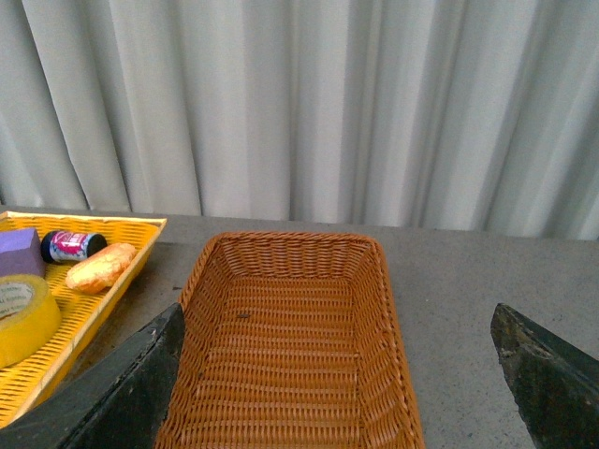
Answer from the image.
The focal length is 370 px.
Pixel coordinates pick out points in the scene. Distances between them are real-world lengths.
The distance from the spot at pixel (309,328) to the spot at pixel (108,327) is 10 in.
The additional distance from the camera to the spot at pixel (240,216), beyond the spot at pixel (288,435), is 15 in.
The distance separating the spot at pixel (463,82) and the spot at pixel (288,435) is roughly 22 in.
The z-distance from the camera to the spot at pixel (108,327) is 18 in.
As the crow flies, the spot at pixel (458,181) to the spot at pixel (529,18) is 10 in.
The range from the camera to the spot at pixel (309,328) is 18 in.
The spot at pixel (458,181) lies at roughly 26 in from the camera.
